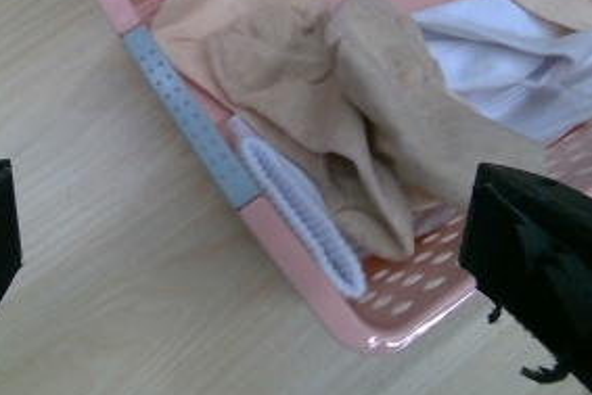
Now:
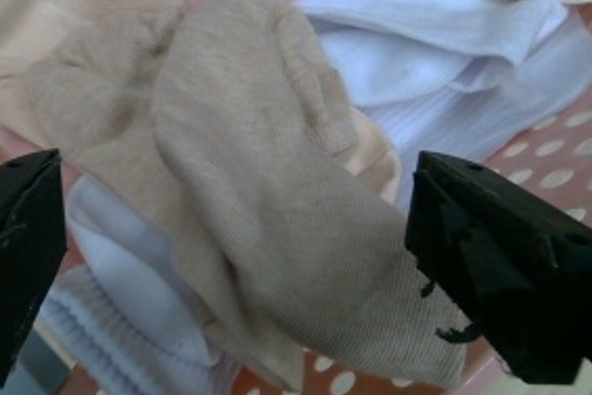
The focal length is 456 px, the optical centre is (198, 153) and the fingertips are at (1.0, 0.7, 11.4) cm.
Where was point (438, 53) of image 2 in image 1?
[515, 56]
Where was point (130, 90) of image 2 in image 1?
[286, 54]
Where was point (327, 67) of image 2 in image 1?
[432, 57]
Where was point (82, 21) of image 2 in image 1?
[248, 9]
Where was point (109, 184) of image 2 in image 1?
[264, 115]
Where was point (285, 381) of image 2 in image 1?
[402, 243]
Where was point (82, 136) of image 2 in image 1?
[243, 83]
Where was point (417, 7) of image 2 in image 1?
[498, 29]
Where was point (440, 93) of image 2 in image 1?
[514, 87]
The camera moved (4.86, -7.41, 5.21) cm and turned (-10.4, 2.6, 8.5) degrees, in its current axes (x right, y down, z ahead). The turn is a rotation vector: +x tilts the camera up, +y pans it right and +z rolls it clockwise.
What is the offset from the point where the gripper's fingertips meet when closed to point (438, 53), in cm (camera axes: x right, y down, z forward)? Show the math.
Match in image 1: (515, 56)
Lens distortion: small
Corrected for the turn = (515, 56) rotated by (10.4, -2.6, -8.5) degrees = (480, -78)
Disparity in y = -78 - 53 = -131 px
Pixels from centre = -78 - 153 = -231 px
Depth = (focal length × move down - pixels from centre × move ahead) / disparity = (456 × (-7.41) - (-231) × 5.21) / (-131) = (-3378.96 - (-1203.51)) / (-131) = -2175.45 / (-131) = 16.6 cm
Right of the camera = (x - centre x) × depth / focal length = (438 - 198) × 16.6 / 456 = 8.7 cm
Down from the camera = (y - centre y) × depth / focal length = (53 - 153) × 16.6 / 456 = -3.6 cm
From the fingertips = (right, down, depth) - fingertips = (8.7, -3.6, 16.6) - (1.0, 0.7, 11.4) = (7.7, -4.3, 5.2) cm
Between the fingers? no
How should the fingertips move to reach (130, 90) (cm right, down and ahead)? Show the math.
Match in image 1: (286, 54)
Lens distortion: small
Corrected for the turn = (286, 54) rotated by (10.4, -2.6, -8.5) degrees = (247, -47)
Disparity in y = -47 - 90 = -137 px
Pixels from centre = -47 - 153 = -200 px
Depth = (focal length × move down - pixels from centre × move ahead) / disparity = (456 × (-7.41) - (-200) × 5.21) / (-137) = (-3378.96 - (-1042)) / (-137) = -2336.96 / (-137) = 17.1 cm
Right of the camera = (x - centre x) × depth / focal length = (130 - 198) × 17.1 / 456 = -2.6 cm
Down from the camera = (y - centre y) × depth / focal length = (90 - 153) × 17.1 / 456 = -2.4 cm
From the fingertips = (right, down, depth) - fingertips = (-2.6, -2.4, 17.1) - (1.0, 0.7, 11.4) = (-3.6, -3.1, 5.7) cm
Between the fingers? no
